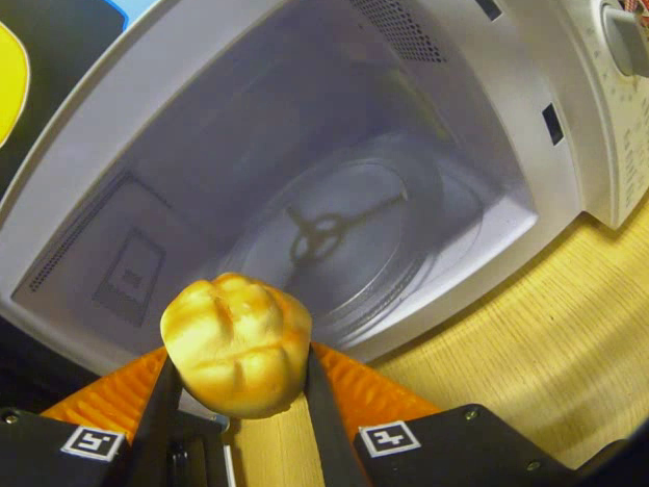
### Depth ordering question: the spot at pixel (127,76) in front of the golden bread roll at (237,343) relative to the camera? Return a boolean.
True

### Tell me: the spot at pixel (433,258) or the spot at pixel (83,153), which is nearer the camera? Tell me briefly.
The spot at pixel (83,153).

### What depth does the camera see the spot at pixel (159,33) at? Give it in millimetres. Tell me briefly.
Close to 77mm.

### is the spot at pixel (514,239) closer than 310mm to the camera
Return a boolean.
True

### Which is the closer of the two, the spot at pixel (490,224) or the spot at pixel (398,169)? Tell me briefly.
The spot at pixel (490,224), it seems.

### Estimate the distance that separates the spot at pixel (514,239) and the golden bread roll at (237,343). Give it in millimetres. Tell me briefly.
About 160mm.

### Tell me the distance between the spot at pixel (83,153) and the spot at pixel (159,33). Give it in millimetres. Tell me briefly.
Just about 56mm.

